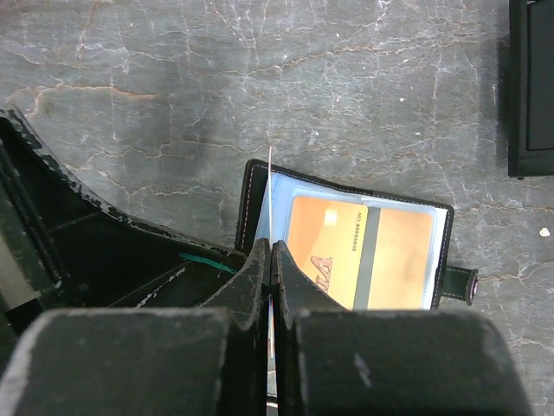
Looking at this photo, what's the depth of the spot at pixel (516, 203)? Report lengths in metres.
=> approximately 0.235 m
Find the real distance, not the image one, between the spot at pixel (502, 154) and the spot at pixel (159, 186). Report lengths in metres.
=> approximately 0.239 m
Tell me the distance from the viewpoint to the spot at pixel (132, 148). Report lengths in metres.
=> approximately 0.231 m
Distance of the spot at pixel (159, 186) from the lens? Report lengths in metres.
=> approximately 0.231 m
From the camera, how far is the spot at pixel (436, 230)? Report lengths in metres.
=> approximately 0.233 m
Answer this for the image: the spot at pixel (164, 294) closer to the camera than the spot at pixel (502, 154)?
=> yes
